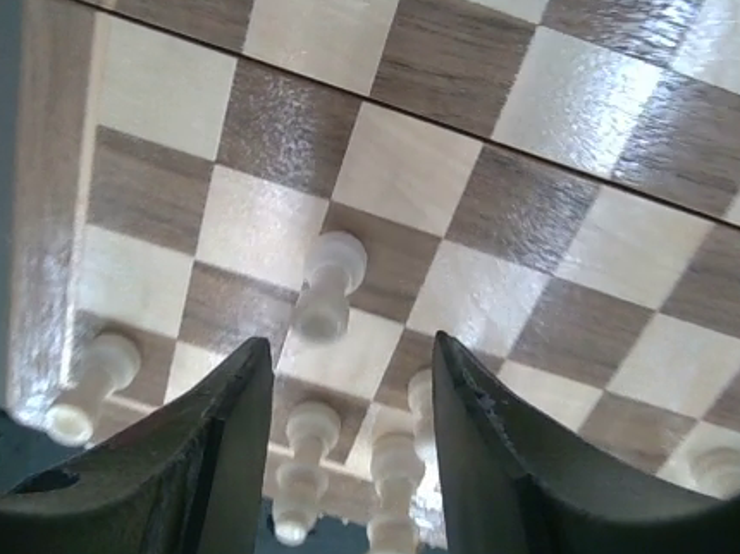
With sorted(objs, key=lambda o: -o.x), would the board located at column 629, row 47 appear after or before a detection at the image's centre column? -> before
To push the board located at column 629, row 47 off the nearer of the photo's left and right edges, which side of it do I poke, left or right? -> left
